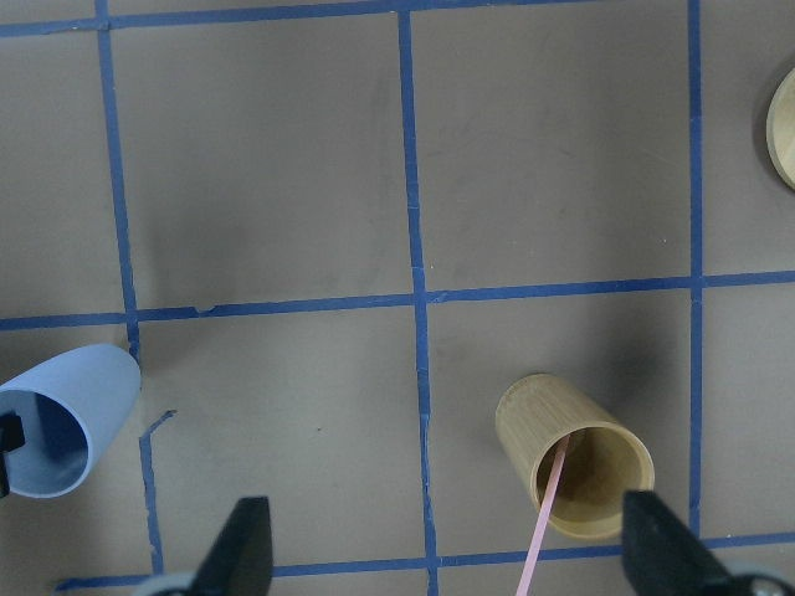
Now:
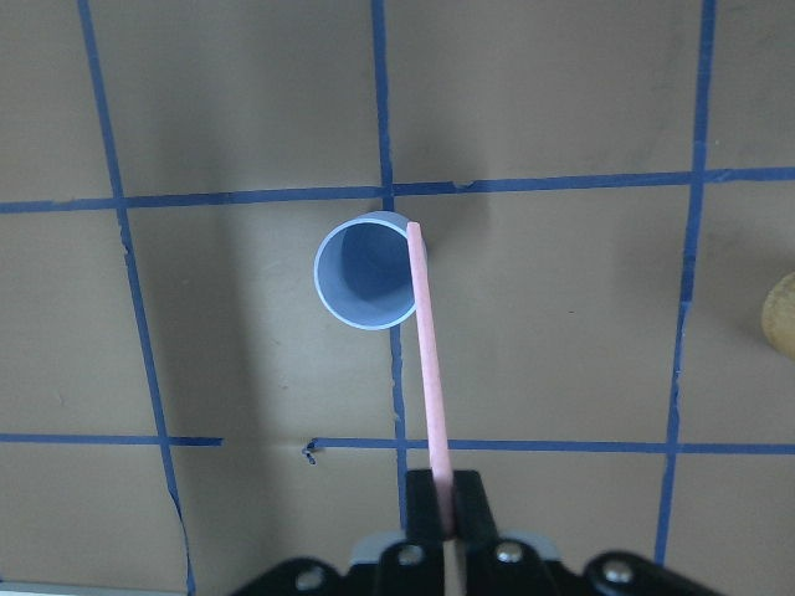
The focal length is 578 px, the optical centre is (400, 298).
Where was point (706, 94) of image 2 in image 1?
[416, 226]
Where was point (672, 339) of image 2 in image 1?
[417, 451]
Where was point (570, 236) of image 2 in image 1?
[311, 355]
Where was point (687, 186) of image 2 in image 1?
[411, 307]
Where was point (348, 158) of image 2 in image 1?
[90, 285]
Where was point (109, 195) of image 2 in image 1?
out of view
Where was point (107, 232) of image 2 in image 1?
out of view
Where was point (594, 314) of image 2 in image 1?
[341, 430]
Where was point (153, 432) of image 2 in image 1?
out of view
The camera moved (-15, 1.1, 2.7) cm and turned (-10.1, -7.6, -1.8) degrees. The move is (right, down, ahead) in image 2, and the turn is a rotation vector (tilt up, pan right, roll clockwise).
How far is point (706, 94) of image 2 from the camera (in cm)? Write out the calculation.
Same point in image 1: (416, 226)
Lens distortion: small
With the camera's turn undone = (416, 226) rotated by (10.1, 7.6, 1.8) degrees = (500, 119)
Parallax in x = 500 - 706 = -206 px
Pixels from centre = 500 - 400 = 100 px
Depth = (focal length * move right - pixels from centre * move ahead) / parallax = (578 * (-15) - 100 * 2.7) / (-206) = (-8670 - 270) / (-206) = -8940 / (-206) = 43.4 cm
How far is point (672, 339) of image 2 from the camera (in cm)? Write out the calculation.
Same point in image 1: (417, 451)
Lens distortion: small
With the camera's turn undone = (417, 451) rotated by (10.1, 7.6, 1.8) degrees = (490, 348)
Parallax in x = 490 - 672 = -182 px
Pixels from centre = 490 - 400 = 90 px
Depth = (focal length * move right - pixels from centre * move ahead) / parallax = (578 * (-15) - 90 * 2.7) / (-182) = (-8670 - 243) / (-182) = -8913 / (-182) = 49.0 cm
